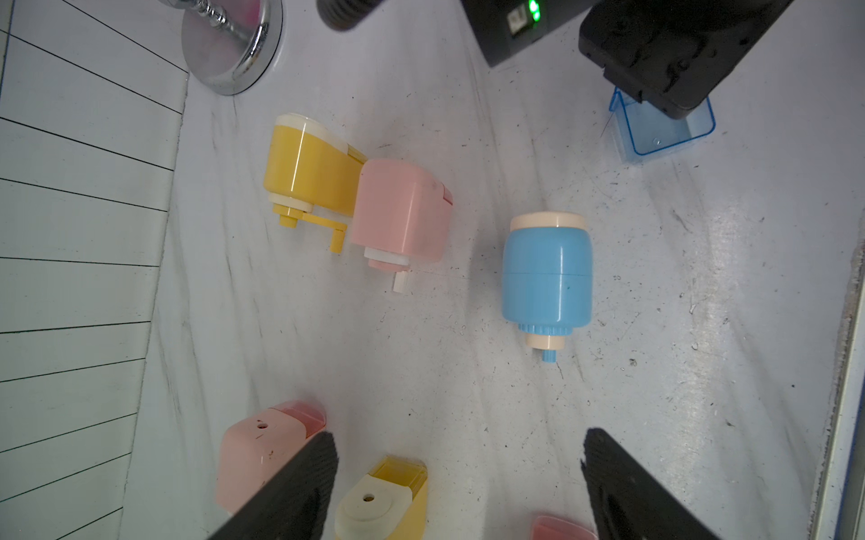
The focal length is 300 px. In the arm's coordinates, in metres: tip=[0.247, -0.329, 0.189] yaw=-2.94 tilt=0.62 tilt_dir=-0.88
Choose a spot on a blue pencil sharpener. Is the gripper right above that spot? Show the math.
Blue pencil sharpener: at (548, 246)
Going straight down, the gripper lands at: (505, 347)
Error right in the image: about 0.034 m
Error up in the image: about 0.068 m
Image right, in the arm's axes = (cos(yaw), sin(yaw)) = (cos(-2.94), sin(-2.94)) = (-0.980, -0.200)
Image up, in the arm's axes = (-sin(yaw), cos(yaw)) = (0.200, -0.980)
Move = error right * image right + error up * image up = 0.034 * (-0.980, -0.200) + 0.068 * (0.200, -0.980) = (-0.020, -0.073) m
Target = tip + move = (0.247, -0.329) + (-0.020, -0.073) = (0.227, -0.402) m
Length of the move = sqrt((-0.020)^2 + (-0.073)^2) = 0.076 m
Lined up (within 0.02 m)? 0.076 >= 0.02, so no
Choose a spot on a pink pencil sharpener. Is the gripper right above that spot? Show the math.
Pink pencil sharpener: at (262, 441)
Going straight down, the gripper lands at: (505, 347)
Error right in the image: about -0.197 m
Error up in the image: about -0.074 m
Image right, in the arm's axes = (cos(yaw), sin(yaw)) = (cos(-2.94), sin(-2.94)) = (-0.980, -0.200)
Image up, in the arm's axes = (-sin(yaw), cos(yaw)) = (0.200, -0.980)
Move = error right * image right + error up * image up = -0.197 * (-0.980, -0.200) + (-0.074) * (0.200, -0.980) = (0.178, 0.112) m
Target = tip + move = (0.247, -0.329) + (0.178, 0.112) = (0.425, -0.217) m
Length of the move = sqrt(0.178^2 + 0.112^2) = 0.210 m
Lined up (within 0.02 m)? 0.210 >= 0.02, so no
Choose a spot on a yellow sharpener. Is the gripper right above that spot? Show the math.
Yellow sharpener: at (313, 164)
Going straight down, the gripper lands at: (505, 347)
Error right in the image: about -0.147 m
Error up in the image: about 0.143 m
Image right, in the arm's axes = (cos(yaw), sin(yaw)) = (cos(-2.94), sin(-2.94)) = (-0.980, -0.200)
Image up, in the arm's axes = (-sin(yaw), cos(yaw)) = (0.200, -0.980)
Move = error right * image right + error up * image up = -0.147 * (-0.980, -0.200) + 0.143 * (0.200, -0.980) = (0.173, -0.111) m
Target = tip + move = (0.247, -0.329) + (0.173, -0.111) = (0.420, -0.440) m
Length of the move = sqrt(0.173^2 + (-0.111)^2) = 0.206 m
Lined up (within 0.02 m)? 0.206 >= 0.02, so no
